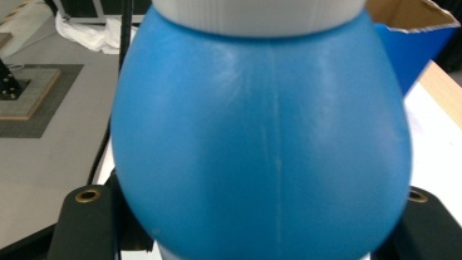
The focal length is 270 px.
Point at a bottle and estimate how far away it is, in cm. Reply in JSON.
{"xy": [260, 133], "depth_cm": 5.2}
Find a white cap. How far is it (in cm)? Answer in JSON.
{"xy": [251, 8], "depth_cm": 4.6}
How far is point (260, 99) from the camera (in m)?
0.051
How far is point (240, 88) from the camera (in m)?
0.051
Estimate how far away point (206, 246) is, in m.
0.060
